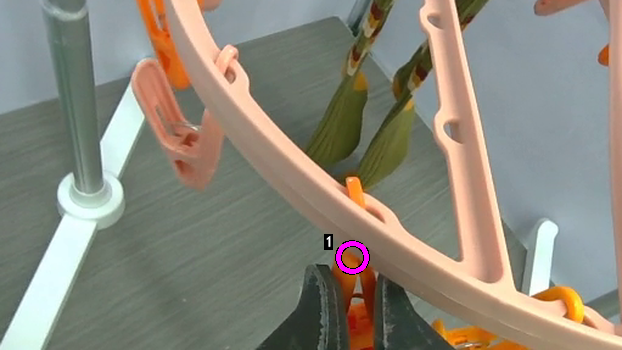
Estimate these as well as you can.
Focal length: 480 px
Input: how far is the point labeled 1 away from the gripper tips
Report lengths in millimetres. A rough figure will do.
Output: About 27 mm from the point labeled 1.
